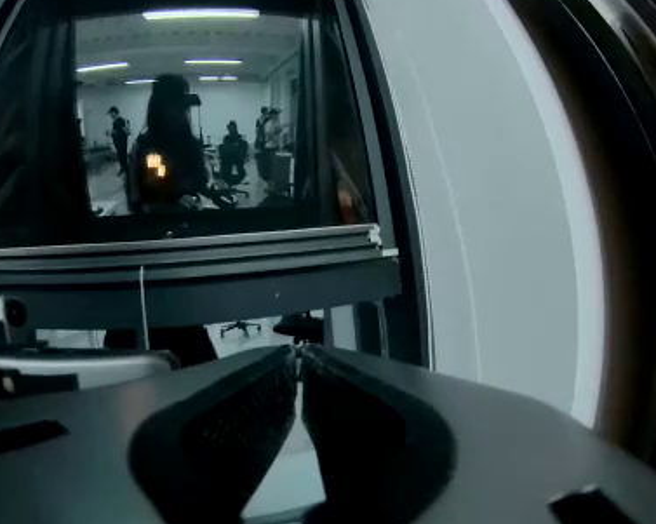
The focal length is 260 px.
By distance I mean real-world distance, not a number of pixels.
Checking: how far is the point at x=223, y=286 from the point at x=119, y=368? Approx. 289 mm.
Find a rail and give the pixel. x=173, y=244
